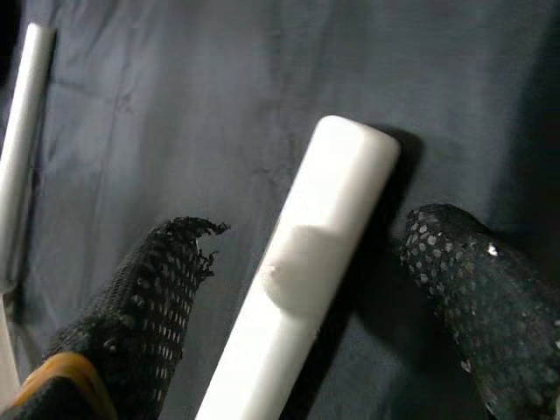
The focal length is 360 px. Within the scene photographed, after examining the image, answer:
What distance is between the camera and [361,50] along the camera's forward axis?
0.395ft

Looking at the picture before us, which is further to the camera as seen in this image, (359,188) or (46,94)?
(46,94)

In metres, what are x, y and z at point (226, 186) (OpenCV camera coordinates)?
(-0.023, -0.009, 0.162)

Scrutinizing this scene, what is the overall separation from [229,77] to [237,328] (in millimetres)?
109

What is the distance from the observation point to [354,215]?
0.100 m

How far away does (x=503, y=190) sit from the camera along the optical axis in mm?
94

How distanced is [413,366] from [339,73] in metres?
0.100

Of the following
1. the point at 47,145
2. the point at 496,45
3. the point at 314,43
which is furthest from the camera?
the point at 47,145

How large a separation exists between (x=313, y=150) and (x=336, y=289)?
42 millimetres

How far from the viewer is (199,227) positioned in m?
0.089

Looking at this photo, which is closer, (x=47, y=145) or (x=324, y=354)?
(x=324, y=354)

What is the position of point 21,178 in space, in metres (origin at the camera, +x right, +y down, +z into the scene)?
(-0.276, -0.031, 0.385)

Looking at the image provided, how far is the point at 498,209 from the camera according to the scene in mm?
95

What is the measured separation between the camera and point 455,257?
7.5cm

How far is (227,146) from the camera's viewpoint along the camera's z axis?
0.163 m

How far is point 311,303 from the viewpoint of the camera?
0.349 ft

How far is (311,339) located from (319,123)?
0.066m

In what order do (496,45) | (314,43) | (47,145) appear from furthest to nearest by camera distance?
(47,145)
(314,43)
(496,45)

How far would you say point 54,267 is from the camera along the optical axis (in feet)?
1.001

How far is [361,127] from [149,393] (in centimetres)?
7.9

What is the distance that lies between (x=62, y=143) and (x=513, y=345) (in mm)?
338

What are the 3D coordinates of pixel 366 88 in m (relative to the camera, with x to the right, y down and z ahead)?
(0.030, -0.040, 0.119)
